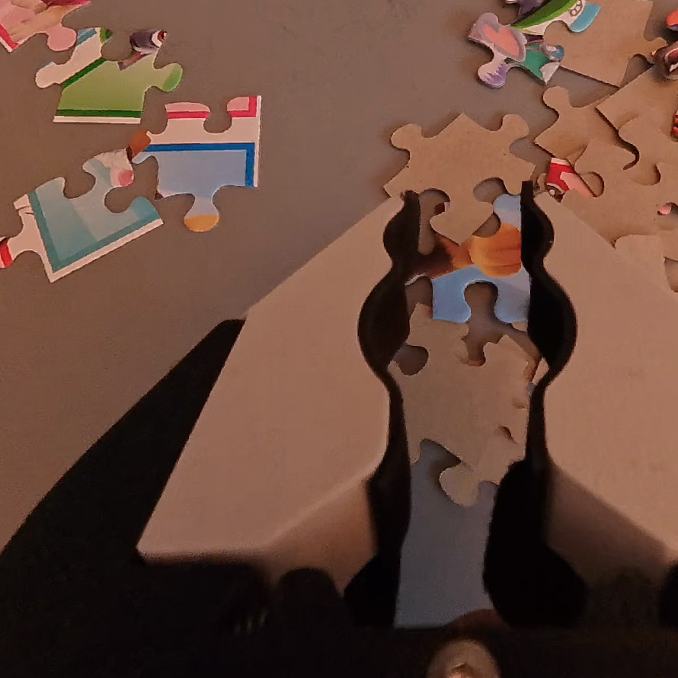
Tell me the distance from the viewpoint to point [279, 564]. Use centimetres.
It's roughly 6.9 cm from the lens.
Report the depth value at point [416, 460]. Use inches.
Its depth is about 6.9 in.
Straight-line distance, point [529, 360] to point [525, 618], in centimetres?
I'd say 6.6 cm.
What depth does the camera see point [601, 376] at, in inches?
Around 3.1 in.
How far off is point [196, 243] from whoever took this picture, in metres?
About 0.206 m.
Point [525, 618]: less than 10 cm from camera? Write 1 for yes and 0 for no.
0
